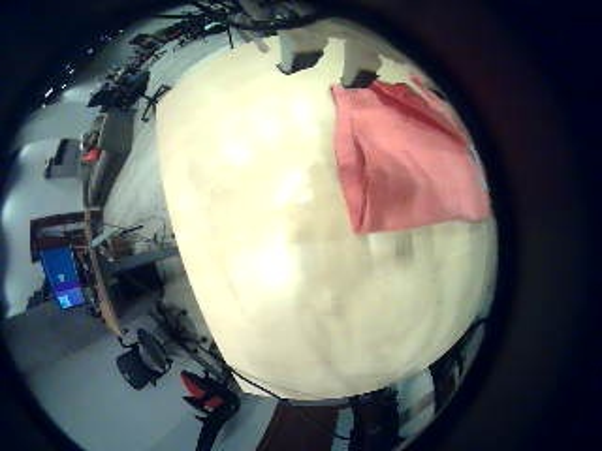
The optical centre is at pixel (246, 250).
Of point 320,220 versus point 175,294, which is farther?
point 175,294

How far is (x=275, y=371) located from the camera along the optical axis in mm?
201

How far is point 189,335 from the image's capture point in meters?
1.540

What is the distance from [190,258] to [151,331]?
2150mm

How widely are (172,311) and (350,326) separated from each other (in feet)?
6.329

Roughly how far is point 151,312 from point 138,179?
1883 millimetres

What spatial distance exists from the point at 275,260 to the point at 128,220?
244.4cm

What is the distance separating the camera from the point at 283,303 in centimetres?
17.2

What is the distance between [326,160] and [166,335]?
7.669ft

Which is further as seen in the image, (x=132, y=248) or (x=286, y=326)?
(x=132, y=248)

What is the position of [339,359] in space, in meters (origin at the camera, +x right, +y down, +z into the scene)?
(0.140, 0.165, 0.150)

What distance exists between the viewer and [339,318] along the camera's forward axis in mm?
144

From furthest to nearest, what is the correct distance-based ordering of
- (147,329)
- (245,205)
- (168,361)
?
(147,329) > (168,361) > (245,205)

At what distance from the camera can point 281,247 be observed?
161mm

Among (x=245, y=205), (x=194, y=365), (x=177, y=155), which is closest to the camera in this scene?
(x=245, y=205)

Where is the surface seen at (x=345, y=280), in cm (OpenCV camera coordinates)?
(11.2, 3.5, 13.6)

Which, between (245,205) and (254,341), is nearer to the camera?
(245,205)

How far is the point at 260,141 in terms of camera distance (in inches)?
5.72

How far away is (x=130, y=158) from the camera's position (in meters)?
1.548

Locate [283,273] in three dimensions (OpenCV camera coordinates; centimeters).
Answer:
(4.5, 2.8, 16.6)

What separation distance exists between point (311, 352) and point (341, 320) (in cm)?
7.1

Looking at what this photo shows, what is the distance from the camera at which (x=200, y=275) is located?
0.735 feet

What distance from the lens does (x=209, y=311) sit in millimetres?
232
